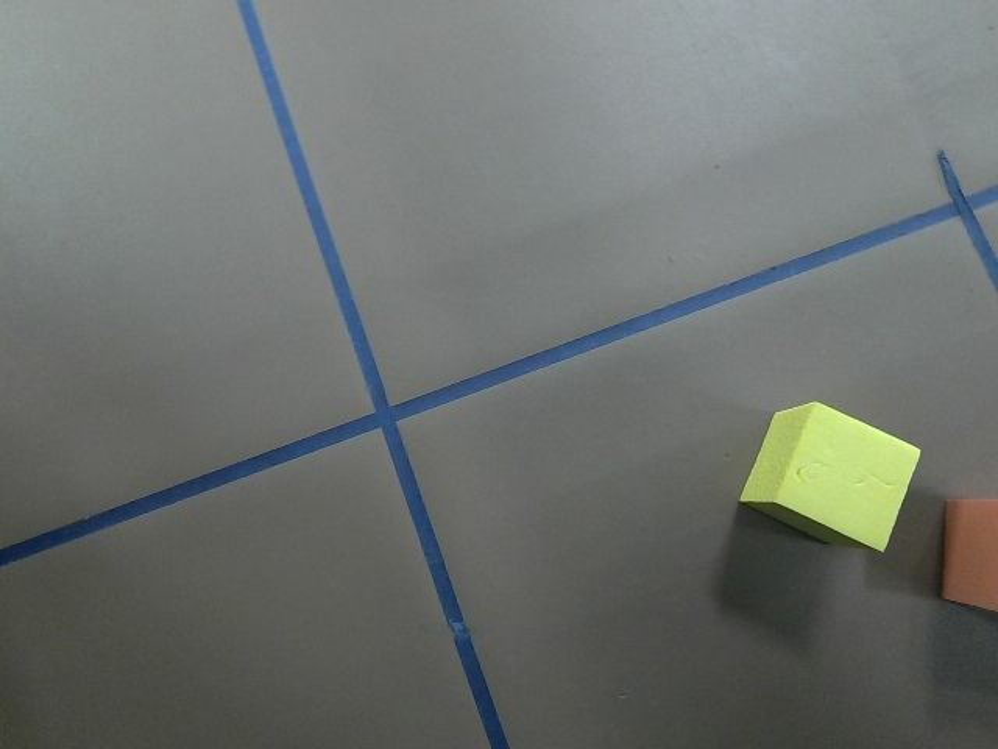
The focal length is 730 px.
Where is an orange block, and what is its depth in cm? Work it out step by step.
Pixel: (972, 518)
Opposite edges: (969, 500), (969, 604)
Size in pixels = 604 - 500 = 104 px
Real size: about 5.9 cm
Depth = focal length * real size / size in pixels = 730 * 5.9 / 104 = 41.4 cm
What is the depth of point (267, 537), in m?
0.439
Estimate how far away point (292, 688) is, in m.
0.425
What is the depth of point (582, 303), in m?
0.464
